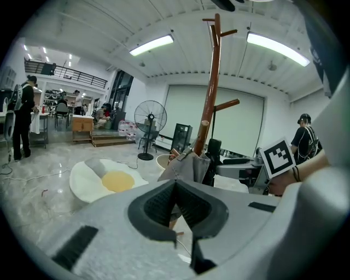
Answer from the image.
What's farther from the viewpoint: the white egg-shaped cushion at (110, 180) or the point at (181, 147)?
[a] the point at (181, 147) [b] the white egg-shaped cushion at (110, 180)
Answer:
[a] the point at (181, 147)
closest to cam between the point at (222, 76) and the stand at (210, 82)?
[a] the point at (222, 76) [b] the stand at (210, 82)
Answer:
[b] the stand at (210, 82)
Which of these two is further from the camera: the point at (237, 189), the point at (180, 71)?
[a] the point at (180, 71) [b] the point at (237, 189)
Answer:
[a] the point at (180, 71)
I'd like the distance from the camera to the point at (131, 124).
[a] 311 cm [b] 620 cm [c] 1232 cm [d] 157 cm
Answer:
[a] 311 cm
